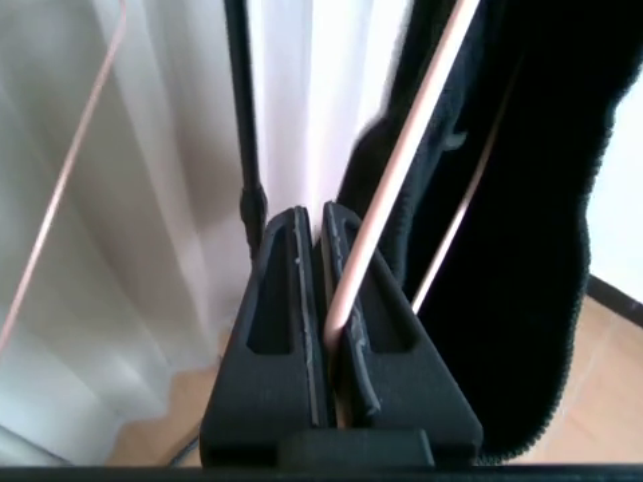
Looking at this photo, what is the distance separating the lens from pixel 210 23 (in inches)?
24.32

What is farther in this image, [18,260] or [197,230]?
[197,230]

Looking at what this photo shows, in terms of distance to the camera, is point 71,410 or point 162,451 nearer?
point 71,410

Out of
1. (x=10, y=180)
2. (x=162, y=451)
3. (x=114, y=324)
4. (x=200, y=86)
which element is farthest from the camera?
(x=162, y=451)

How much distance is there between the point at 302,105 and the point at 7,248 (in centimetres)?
59.1

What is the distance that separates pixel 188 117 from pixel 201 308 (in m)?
0.469

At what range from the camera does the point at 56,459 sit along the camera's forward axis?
887 mm

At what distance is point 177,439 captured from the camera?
1107 mm

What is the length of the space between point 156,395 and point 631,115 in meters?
1.365

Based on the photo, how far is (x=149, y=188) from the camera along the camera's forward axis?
26.80 inches

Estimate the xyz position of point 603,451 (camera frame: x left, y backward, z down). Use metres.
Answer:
(-0.710, -1.166, 0.535)

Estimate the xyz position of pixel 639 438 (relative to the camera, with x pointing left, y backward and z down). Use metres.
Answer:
(-0.812, -1.191, 0.508)

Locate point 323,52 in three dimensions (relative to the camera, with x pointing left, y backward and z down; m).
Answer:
(-0.002, -0.852, -0.366)

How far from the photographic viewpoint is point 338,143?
1.117 m

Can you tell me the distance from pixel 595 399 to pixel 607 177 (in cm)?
60.5

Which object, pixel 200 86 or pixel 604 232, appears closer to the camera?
pixel 200 86

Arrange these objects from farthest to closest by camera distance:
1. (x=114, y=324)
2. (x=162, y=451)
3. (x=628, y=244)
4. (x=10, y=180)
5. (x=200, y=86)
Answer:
(x=628, y=244)
(x=162, y=451)
(x=114, y=324)
(x=200, y=86)
(x=10, y=180)

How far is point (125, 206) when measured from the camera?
2.290ft

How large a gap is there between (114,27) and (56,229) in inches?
12.30

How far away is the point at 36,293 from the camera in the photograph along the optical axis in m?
0.637

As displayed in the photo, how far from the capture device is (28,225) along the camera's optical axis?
0.565 m

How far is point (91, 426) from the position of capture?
98.1cm

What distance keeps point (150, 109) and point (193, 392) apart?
85.1cm
